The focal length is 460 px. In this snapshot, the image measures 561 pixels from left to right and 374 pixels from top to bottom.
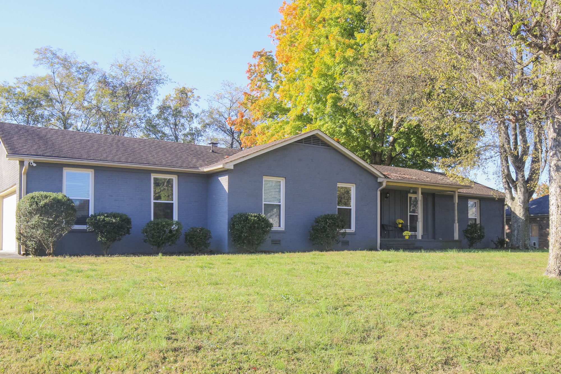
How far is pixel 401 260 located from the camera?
11.8 meters

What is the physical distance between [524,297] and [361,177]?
33.2 ft

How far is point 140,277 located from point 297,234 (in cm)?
850

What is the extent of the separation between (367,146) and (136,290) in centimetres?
2060

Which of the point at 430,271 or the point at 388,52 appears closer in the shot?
the point at 430,271

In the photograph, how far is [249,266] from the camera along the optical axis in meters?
10.2

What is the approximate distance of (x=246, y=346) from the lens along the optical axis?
5363 mm

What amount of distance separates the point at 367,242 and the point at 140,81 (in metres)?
26.4

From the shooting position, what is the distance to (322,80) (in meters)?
24.7

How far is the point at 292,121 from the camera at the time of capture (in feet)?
87.6

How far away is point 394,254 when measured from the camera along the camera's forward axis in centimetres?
1362

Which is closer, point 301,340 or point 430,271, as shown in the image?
point 301,340

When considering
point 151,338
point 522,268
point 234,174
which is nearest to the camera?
point 151,338

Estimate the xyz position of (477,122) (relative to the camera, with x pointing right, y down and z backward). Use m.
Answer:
(5.27, -1.73, -12.37)

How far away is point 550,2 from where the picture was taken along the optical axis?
948 centimetres

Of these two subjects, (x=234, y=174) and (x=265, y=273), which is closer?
(x=265, y=273)

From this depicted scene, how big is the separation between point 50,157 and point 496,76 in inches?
471

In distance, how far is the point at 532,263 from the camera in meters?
12.2

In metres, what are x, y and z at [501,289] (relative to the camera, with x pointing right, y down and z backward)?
(4.09, 1.89, -8.54)

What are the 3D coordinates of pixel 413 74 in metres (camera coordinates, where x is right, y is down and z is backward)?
(4.80, -4.07, -16.69)

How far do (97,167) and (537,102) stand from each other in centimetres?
1204

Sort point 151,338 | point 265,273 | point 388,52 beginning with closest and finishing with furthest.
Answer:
point 151,338, point 265,273, point 388,52

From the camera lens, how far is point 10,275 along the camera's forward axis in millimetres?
8289
